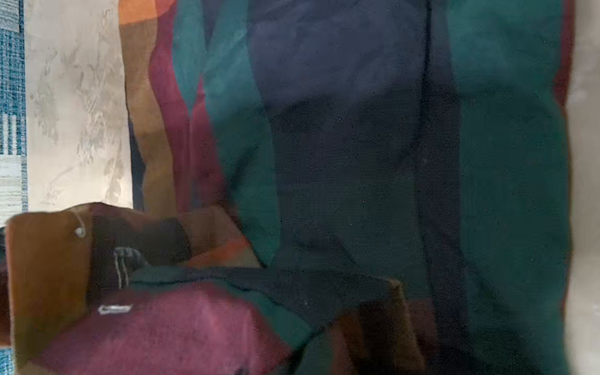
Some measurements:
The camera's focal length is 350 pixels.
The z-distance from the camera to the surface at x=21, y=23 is 58.8 centimetres.
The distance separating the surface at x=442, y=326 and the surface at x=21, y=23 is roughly 79.7 centimetres.
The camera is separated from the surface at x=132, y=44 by 26.0 centimetres.
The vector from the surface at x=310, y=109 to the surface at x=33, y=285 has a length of 13.8 centimetres.
